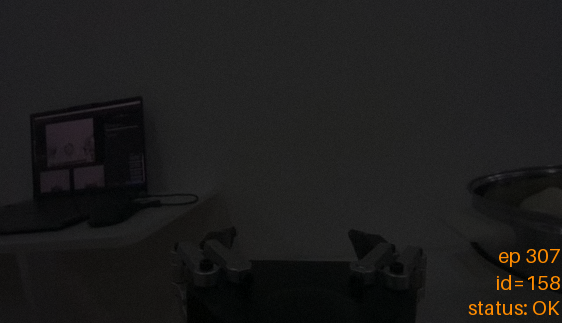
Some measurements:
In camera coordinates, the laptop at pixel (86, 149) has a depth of 76.0 centimetres.
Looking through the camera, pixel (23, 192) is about 84.9 centimetres away.
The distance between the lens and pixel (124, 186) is 73.7 centimetres.
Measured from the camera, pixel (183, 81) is 74.7 centimetres away.
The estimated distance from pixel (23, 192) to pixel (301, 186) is 82.8 centimetres.
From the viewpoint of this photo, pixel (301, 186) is 72.4 centimetres away.
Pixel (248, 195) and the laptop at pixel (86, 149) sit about 44.8 centimetres from each other.
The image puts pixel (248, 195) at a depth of 74.8 centimetres.
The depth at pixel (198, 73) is 73.9 centimetres.
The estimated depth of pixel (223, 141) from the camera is 74.5 centimetres.
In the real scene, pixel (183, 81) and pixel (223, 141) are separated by 19.0 centimetres, point to point.
